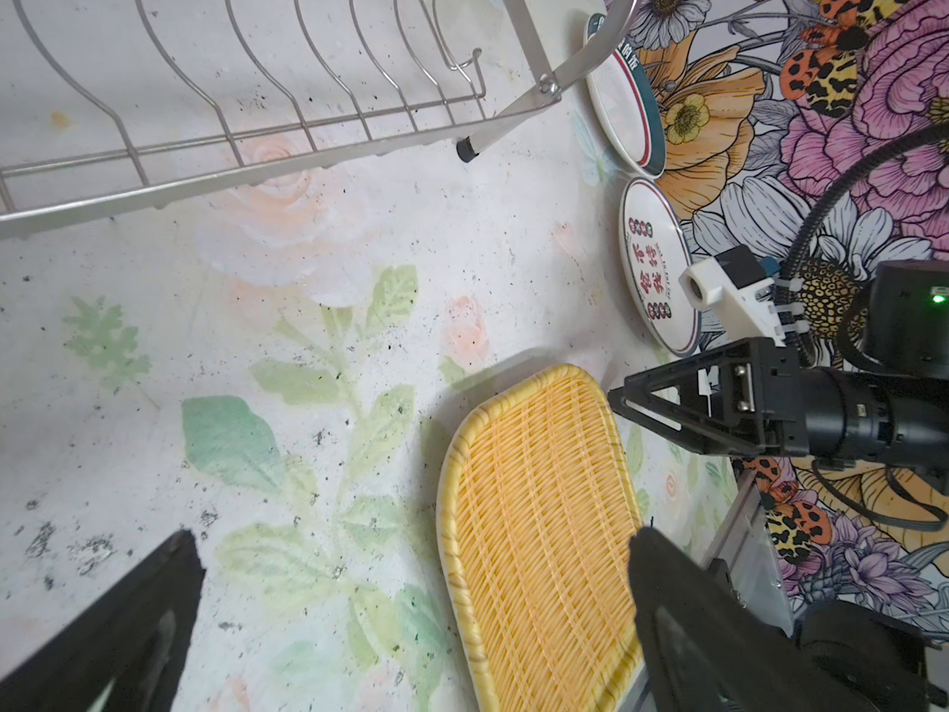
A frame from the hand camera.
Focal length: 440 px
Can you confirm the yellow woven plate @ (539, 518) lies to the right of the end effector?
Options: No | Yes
Yes

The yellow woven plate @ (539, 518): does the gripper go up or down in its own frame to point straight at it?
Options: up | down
down

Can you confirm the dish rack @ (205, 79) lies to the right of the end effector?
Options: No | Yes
No

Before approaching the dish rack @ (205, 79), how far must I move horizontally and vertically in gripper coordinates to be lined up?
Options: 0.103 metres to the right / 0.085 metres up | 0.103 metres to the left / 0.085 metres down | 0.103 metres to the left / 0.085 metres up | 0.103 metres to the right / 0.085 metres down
0.103 metres to the left / 0.085 metres up

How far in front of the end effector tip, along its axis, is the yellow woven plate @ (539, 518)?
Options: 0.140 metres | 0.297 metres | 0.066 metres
0.140 metres

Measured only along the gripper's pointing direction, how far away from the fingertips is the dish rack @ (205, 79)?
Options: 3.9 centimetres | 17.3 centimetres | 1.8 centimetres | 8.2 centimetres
17.3 centimetres

